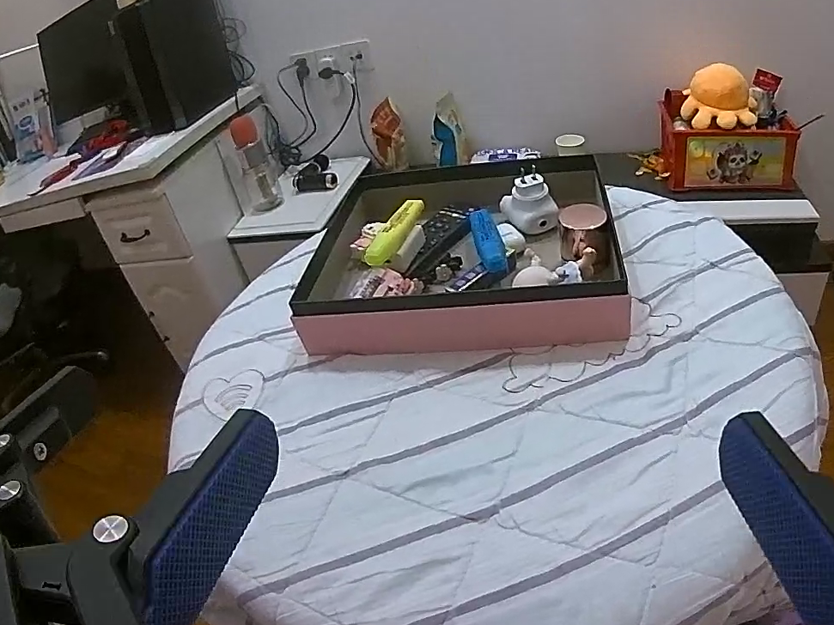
Question: Taking the red toy box near (729, 151) as the fixed target, in which direction, right or left, must the black remote travel within the frame?
Answer: right

Question: Is the white plug adapter too wide to fit in a gripper that opens to 5 in? Write 1 for yes and 0 for no.
Answer: 0

Question: Compared to the copper cup, is the red toy box near (729, 151) more to the left or to the right in this photo?
Answer: right

